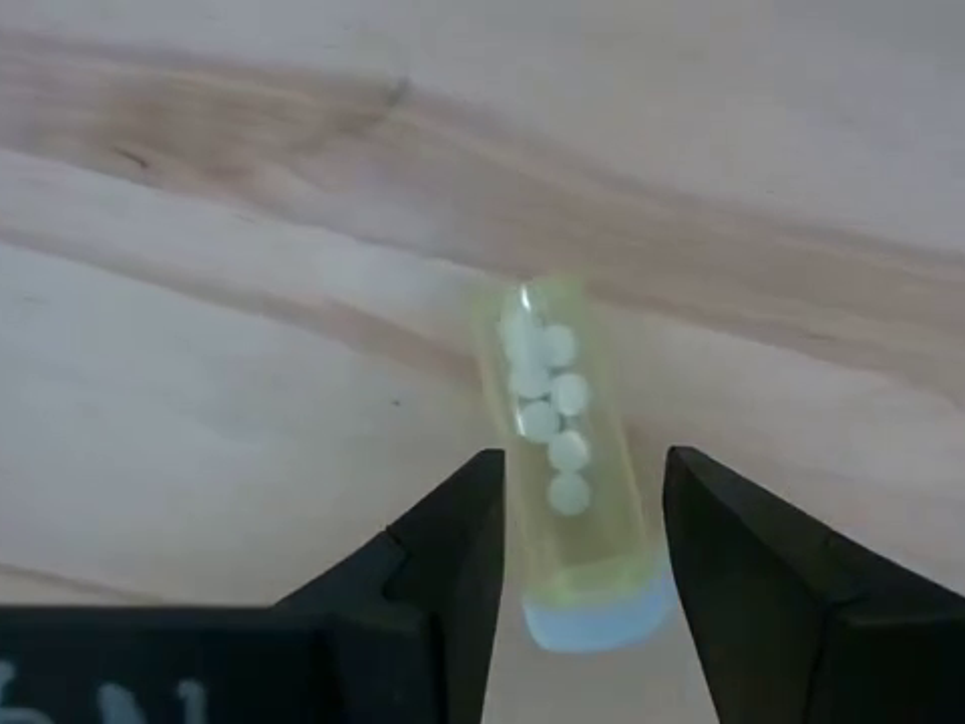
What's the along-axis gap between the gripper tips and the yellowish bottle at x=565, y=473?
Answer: Close to 1.6cm.
